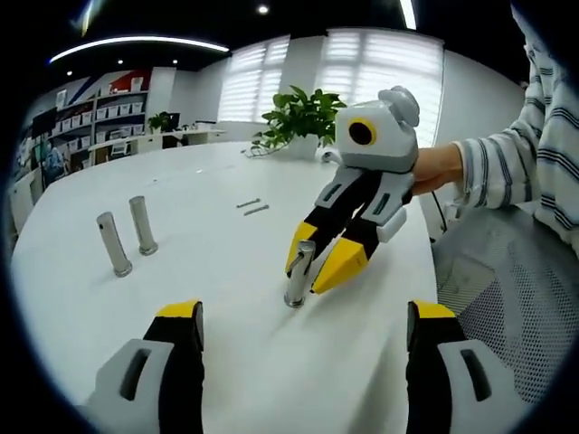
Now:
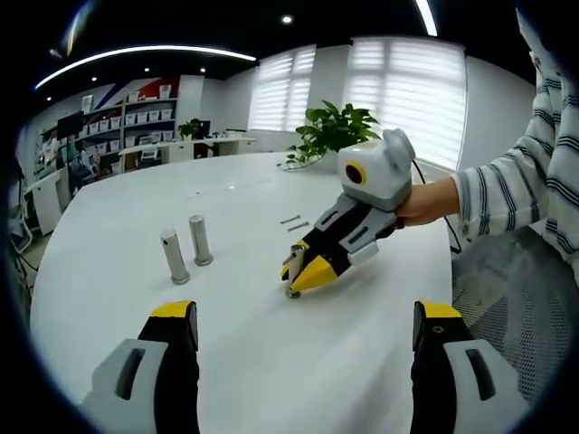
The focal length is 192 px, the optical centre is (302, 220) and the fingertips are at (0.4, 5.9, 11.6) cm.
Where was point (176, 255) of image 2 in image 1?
[115, 242]
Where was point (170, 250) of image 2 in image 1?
[108, 236]
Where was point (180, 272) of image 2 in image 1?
[121, 262]
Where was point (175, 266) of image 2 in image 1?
[115, 255]
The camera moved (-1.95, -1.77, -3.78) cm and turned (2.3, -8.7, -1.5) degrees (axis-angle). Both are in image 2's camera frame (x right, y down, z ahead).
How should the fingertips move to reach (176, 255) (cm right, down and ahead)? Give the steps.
In image 1: (115, 242)
Lens distortion: too large to triangulate
Estimated depth ≈ 17.6 cm
Right of the camera ≈ -13.9 cm
Down from the camera ≈ 3.8 cm
Offset = (right, down, depth) − fingertips = (-13.9, 3.8, 17.6) − (0.4, 5.9, 11.6) = (-14.3, -2.1, 6.0) cm
Between the fingers? no
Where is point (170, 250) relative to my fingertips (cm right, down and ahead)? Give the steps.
In image 1: (108, 236)
Lens distortion: too large to triangulate
Estimated depth ≈ 16.8 cm
Right of the camera ≈ -14.1 cm
Down from the camera ≈ 3.1 cm
Offset = (right, down, depth) − fingertips = (-14.1, 3.1, 16.8) − (0.4, 5.9, 11.6) = (-14.5, -2.8, 5.2) cm
Between the fingers? no
